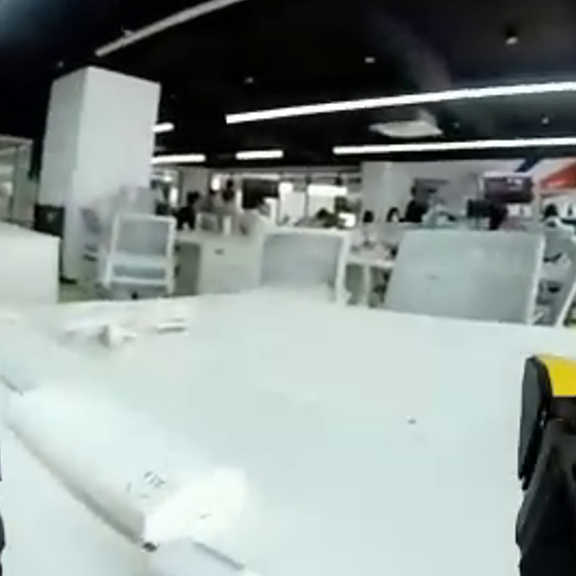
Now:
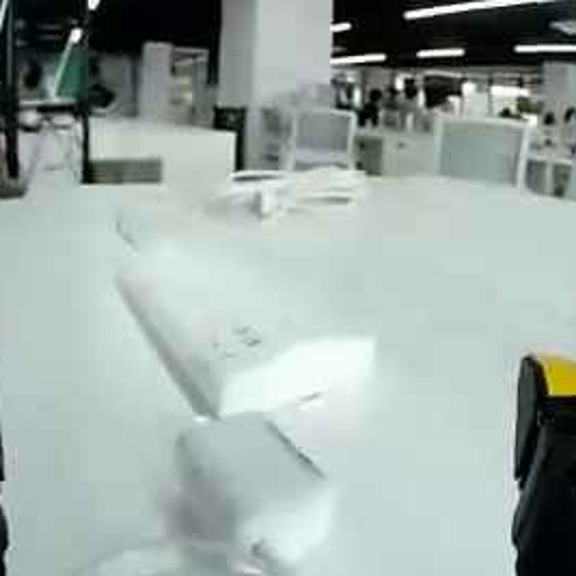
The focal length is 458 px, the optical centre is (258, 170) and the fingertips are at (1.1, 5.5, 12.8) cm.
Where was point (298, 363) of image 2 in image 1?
[197, 498]
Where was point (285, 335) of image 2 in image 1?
[182, 478]
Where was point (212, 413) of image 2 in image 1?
[142, 540]
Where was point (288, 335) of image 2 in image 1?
[183, 478]
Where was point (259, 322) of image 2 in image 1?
[155, 465]
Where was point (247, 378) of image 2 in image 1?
[160, 512]
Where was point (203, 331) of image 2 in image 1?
[114, 478]
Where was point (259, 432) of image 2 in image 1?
[193, 549]
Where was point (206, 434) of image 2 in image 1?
[162, 559]
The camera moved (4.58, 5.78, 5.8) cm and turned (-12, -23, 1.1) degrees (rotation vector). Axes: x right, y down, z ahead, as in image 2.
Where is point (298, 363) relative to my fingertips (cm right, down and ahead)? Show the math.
In image 1: (197, 498)
Lens distortion: too large to triangulate
Depth ≈ 20.0 cm
Right of the camera ≈ 1.9 cm
Down from the camera ≈ 9.0 cm
From the fingertips = (right, down, depth) - fingertips = (1.9, 9.0, 20.0) - (1.1, 5.5, 12.8) = (0.8, 3.5, 7.2) cm
If I closed now, would that point be between the fingertips? no
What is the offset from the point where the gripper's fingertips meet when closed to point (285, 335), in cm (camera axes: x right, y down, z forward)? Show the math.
In image 1: (182, 478)
Lens distortion: too large to triangulate
Depth ≈ 21.4 cm
Right of the camera ≈ 1.3 cm
Down from the camera ≈ 8.1 cm
From the fingertips = (right, down, depth) - fingertips = (1.3, 8.1, 21.4) - (1.1, 5.5, 12.8) = (0.2, 2.6, 8.6) cm
If I closed now, would that point be between the fingertips? no
